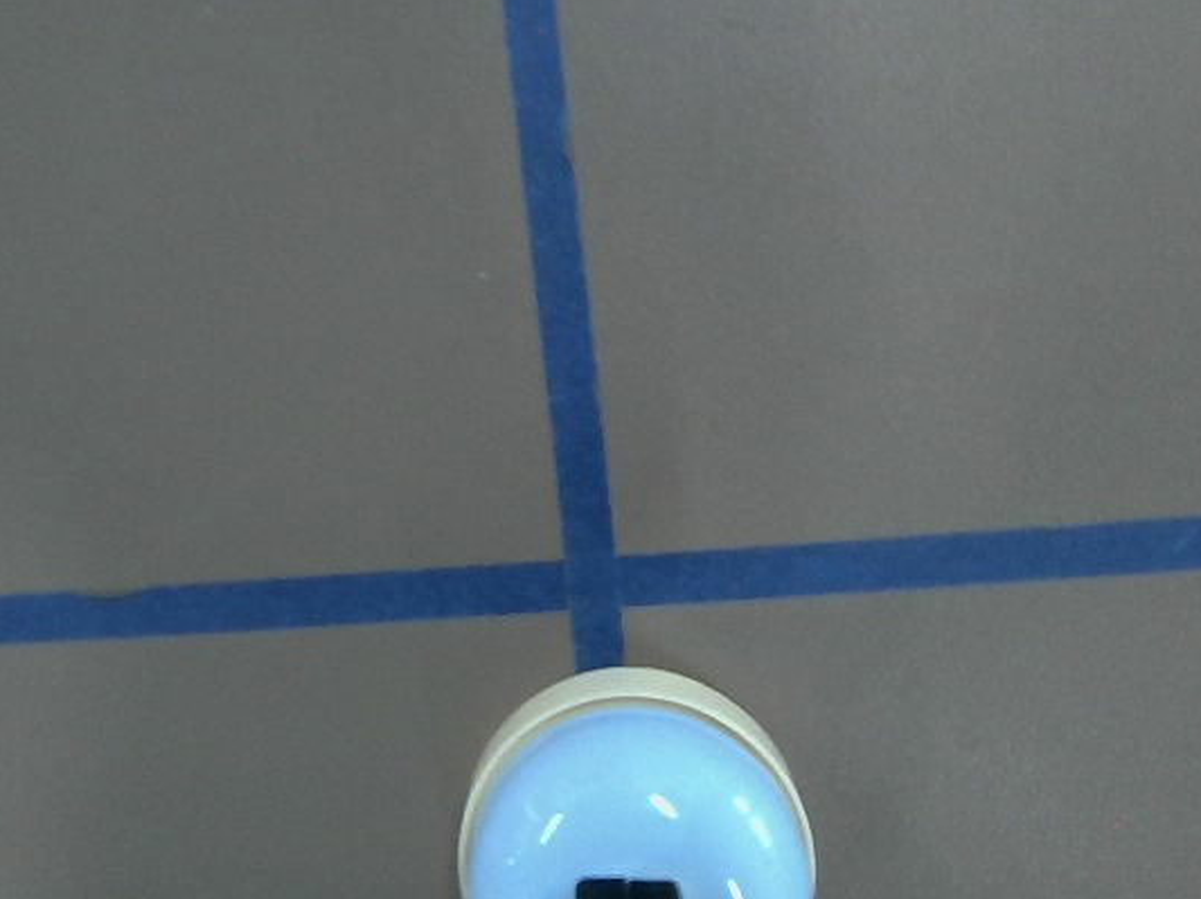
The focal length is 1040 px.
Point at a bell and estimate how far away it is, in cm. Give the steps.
Position in the image: (573, 810)
Opposite edges: (469, 793), (798, 793)
Apparent span = 798 - 469 = 329 px
Physical span ≈ 5.7 cm
Distance from the camera = focal length * physical span / apparent span = 1040 * 5.7 / 329 = 18.0 cm
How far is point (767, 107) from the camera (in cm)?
19.5
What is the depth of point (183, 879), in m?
0.205
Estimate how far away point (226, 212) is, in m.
0.201
